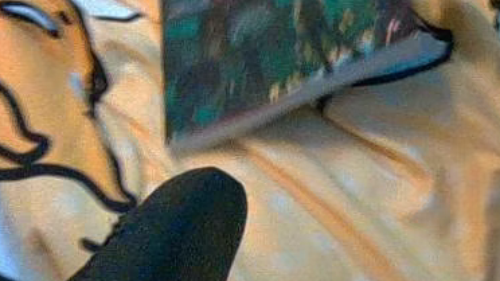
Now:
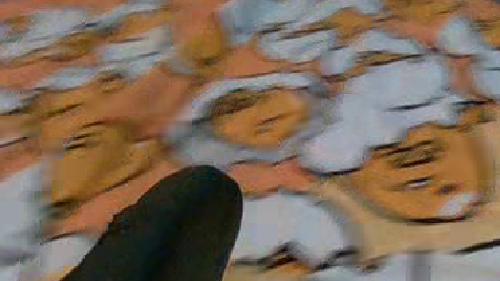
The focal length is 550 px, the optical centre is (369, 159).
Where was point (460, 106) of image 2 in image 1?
out of view
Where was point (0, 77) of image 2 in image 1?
out of view
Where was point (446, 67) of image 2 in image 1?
out of view
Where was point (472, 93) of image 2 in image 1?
out of view
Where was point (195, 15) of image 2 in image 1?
out of view
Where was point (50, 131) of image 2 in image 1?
out of view
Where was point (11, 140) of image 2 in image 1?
out of view
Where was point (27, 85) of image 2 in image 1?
out of view
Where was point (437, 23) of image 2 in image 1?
out of view
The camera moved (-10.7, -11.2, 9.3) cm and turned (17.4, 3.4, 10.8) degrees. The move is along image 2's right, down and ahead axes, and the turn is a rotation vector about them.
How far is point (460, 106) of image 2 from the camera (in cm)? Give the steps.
Same point in image 1: out of view, so can't triangulate
Depth ≈ 52.5 cm
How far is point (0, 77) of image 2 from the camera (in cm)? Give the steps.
Same point in image 1: out of view, so can't triangulate
Depth ≈ 72.2 cm
